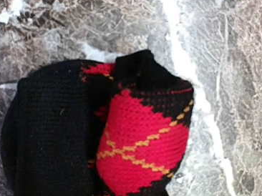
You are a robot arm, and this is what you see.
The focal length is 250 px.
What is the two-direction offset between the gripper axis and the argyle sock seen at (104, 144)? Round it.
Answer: left 1 centimeter, up 3 centimeters
